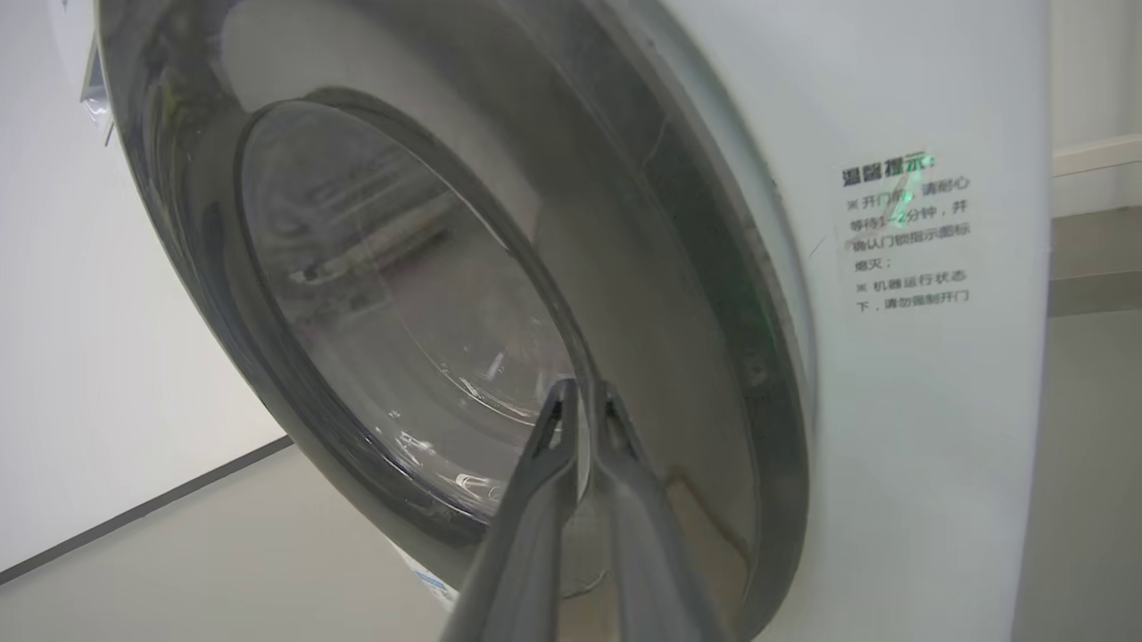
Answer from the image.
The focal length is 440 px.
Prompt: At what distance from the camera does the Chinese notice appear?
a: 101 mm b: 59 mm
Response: a

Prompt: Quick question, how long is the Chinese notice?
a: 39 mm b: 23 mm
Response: a

